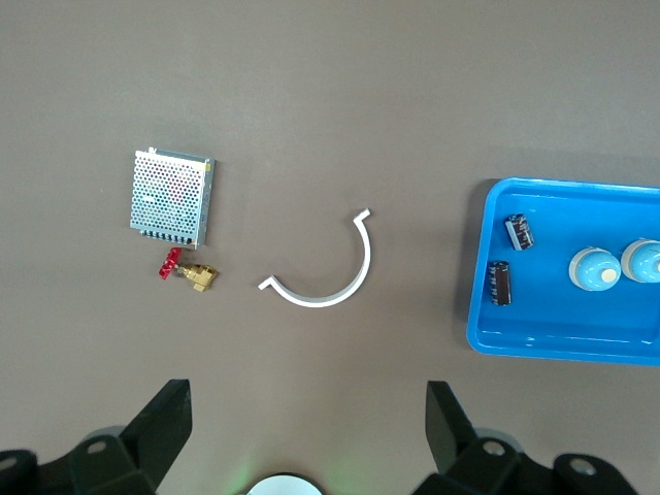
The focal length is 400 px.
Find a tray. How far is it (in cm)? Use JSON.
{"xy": [553, 320], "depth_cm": 61.7}
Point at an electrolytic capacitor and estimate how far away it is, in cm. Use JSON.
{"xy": [498, 268], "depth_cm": 58.1}
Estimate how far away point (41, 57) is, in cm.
55.8
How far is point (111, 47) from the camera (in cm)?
55.3
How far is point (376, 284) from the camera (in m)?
0.612
